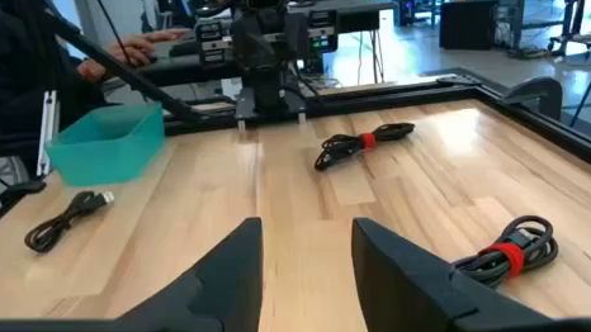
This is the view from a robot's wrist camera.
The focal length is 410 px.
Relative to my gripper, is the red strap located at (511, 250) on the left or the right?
right
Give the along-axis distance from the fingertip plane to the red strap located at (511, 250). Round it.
0.17 metres
